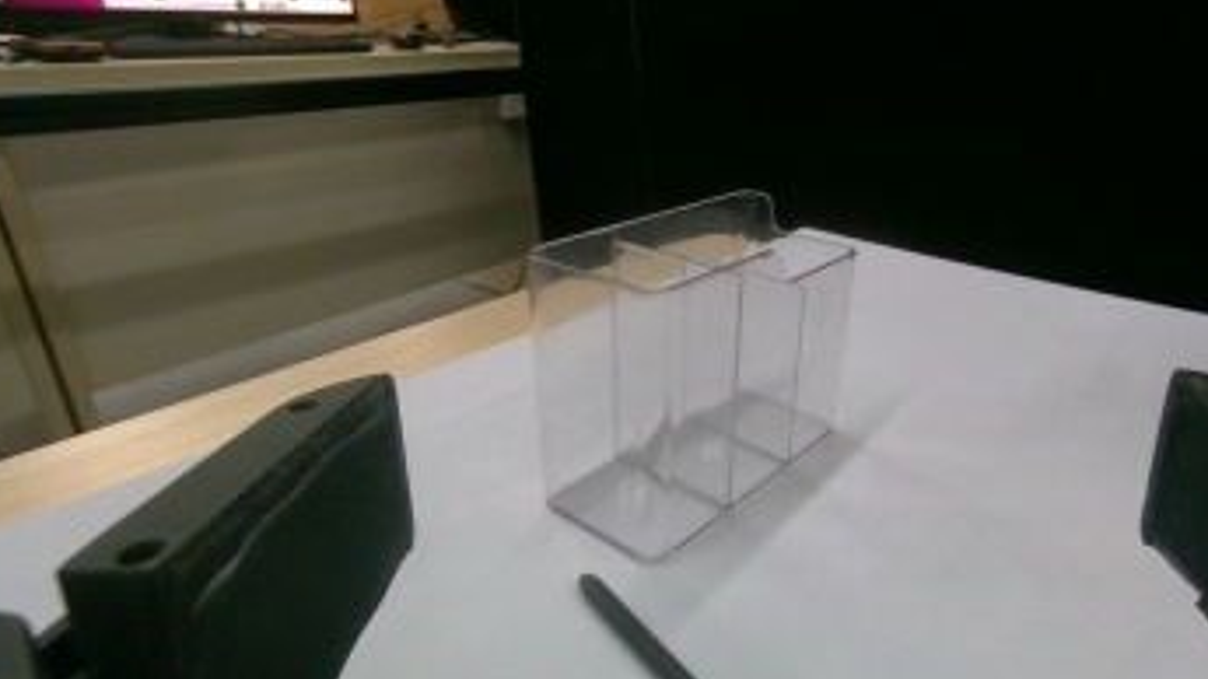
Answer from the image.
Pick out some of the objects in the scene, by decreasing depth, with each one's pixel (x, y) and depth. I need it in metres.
black keyboard: [131, 47], 1.342 m
clear plastic organizer: [691, 355], 0.241 m

